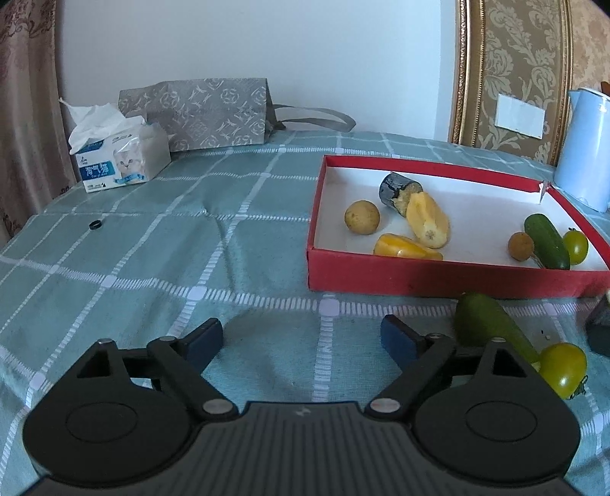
Q1. Where along the depth axis is the red box located at 419,279, counting from the camera?
A. 9.1 centimetres
B. 16.7 centimetres
A1. B

Q2. Hey, which is nearer the camera, the round brown fruit located at 362,216 or the grey paper bag located at 206,115?
A. the grey paper bag
B. the round brown fruit
A2. B

Q3. Looking at this photo, what's the depth of the tissue box located at 118,157?
A. 162.2 centimetres
B. 95.1 centimetres
C. 55.8 centimetres
D. 32.7 centimetres
A3. D

Q4. Check which of the surface at 496,45 and the smaller brown fruit located at 520,246 is farther from the camera.
A. the surface at 496,45
B. the smaller brown fruit located at 520,246
A4. A

Q5. Distance, the round brown fruit located at 362,216 to the surface at 496,45?
A. 42.7 centimetres
B. 107.7 centimetres
C. 26.9 centimetres
D. 67.8 centimetres
A5. D

